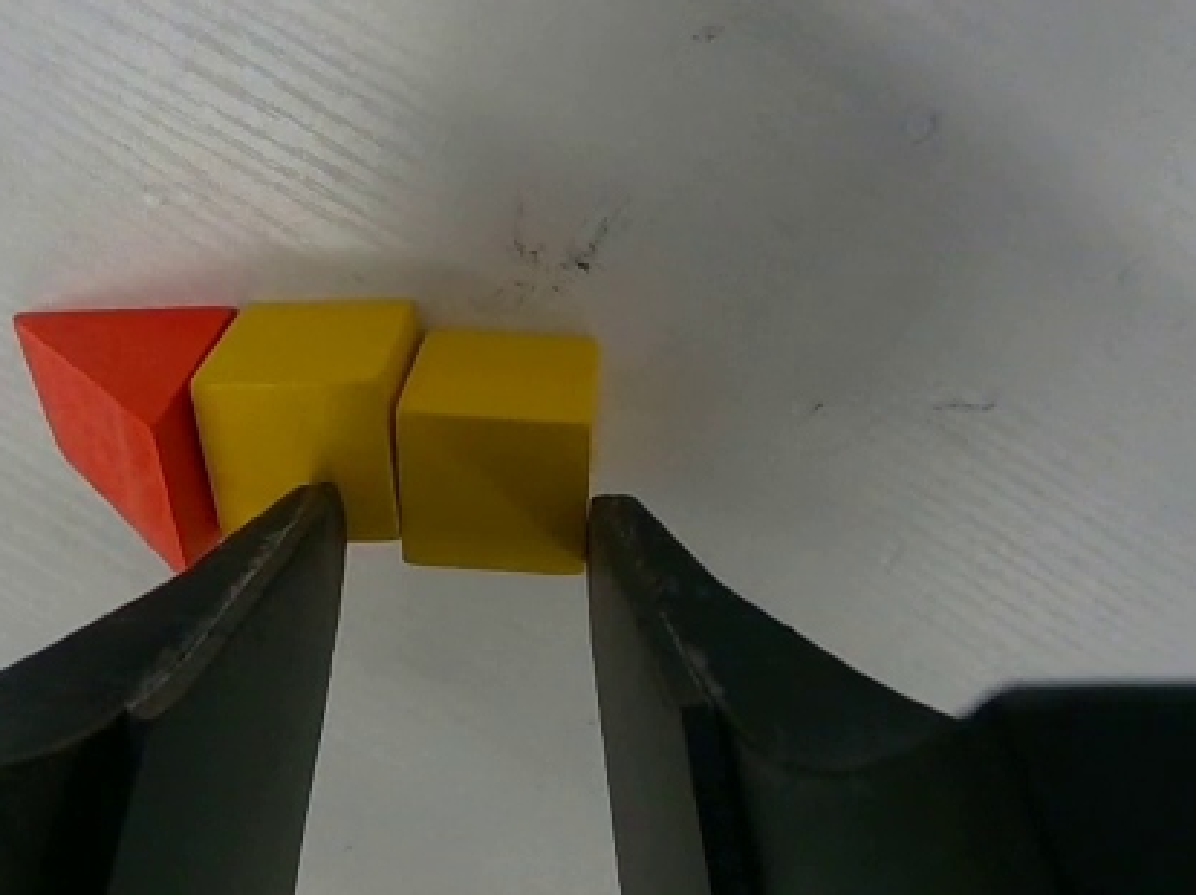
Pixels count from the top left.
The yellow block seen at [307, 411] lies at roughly 14.1 centimetres from the camera.
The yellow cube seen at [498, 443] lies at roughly 13.9 centimetres from the camera.
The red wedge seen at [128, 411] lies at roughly 14.1 centimetres from the camera.
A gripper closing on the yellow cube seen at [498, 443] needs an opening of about 2.4 centimetres.
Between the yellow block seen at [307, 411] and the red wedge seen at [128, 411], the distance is 2.2 centimetres.
